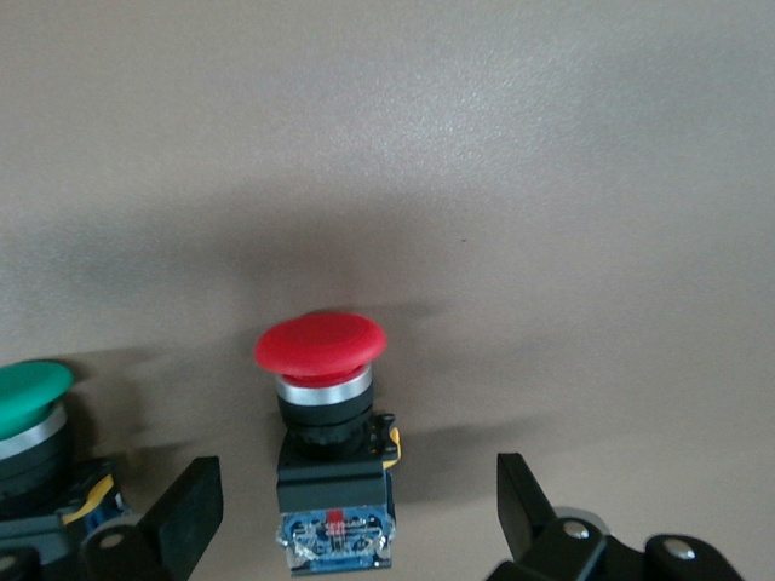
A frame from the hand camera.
Operator: Would a gripper moving from the red button at (319, 350) to the green button at (33, 384) need to go rightward in the frame?
Robot: no
Operator: To push the green button at (33, 384) closer to the red button at (319, 350), which way in the camera image should the gripper shove it, left or right?
Robot: right
